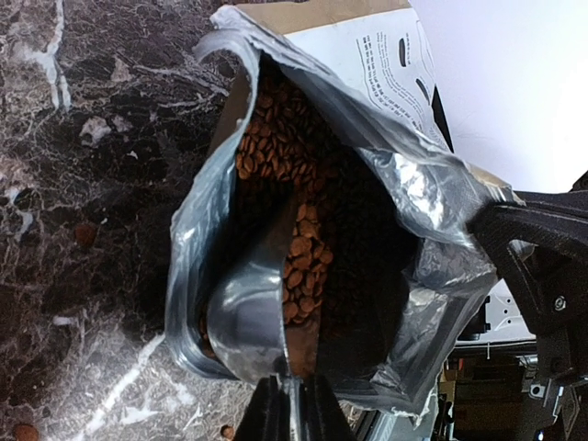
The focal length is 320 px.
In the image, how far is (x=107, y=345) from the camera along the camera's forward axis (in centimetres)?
11.2

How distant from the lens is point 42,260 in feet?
0.31

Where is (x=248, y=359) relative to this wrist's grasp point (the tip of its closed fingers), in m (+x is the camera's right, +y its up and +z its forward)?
(-0.015, 0.007, 0.007)

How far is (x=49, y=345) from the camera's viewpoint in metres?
0.09

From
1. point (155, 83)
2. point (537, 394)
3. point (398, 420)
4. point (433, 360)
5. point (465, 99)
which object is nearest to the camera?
point (433, 360)

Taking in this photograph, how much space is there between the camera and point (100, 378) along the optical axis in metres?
0.11

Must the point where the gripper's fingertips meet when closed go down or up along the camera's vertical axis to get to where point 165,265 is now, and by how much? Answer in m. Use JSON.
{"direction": "up", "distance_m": 0.032}

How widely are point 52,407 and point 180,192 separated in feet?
0.40

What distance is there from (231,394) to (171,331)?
80mm

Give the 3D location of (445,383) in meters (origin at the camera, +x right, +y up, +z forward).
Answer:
(2.087, -2.124, 3.410)

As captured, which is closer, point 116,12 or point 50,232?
point 50,232

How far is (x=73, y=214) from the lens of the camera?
0.11 metres

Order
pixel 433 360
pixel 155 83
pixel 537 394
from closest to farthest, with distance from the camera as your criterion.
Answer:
pixel 433 360 → pixel 155 83 → pixel 537 394

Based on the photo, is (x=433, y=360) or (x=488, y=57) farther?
(x=488, y=57)

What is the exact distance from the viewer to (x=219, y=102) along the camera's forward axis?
190 mm

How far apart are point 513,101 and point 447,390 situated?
4025 millimetres

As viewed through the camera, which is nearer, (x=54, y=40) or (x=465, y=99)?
(x=54, y=40)

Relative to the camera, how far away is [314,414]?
6.7cm

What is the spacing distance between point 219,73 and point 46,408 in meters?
0.21

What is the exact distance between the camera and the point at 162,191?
5.85 inches

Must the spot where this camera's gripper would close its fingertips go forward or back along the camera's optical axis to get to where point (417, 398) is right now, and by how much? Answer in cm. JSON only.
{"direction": "forward", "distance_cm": 3.3}

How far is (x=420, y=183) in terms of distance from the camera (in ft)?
0.33

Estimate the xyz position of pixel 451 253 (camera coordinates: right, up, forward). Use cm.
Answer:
(7.6, -1.4, 13.1)

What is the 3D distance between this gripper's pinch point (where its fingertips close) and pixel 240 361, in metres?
0.02

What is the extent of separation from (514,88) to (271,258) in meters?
0.61

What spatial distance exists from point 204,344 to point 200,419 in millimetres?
63

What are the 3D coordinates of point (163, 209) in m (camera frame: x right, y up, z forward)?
(-0.061, 0.006, 0.148)
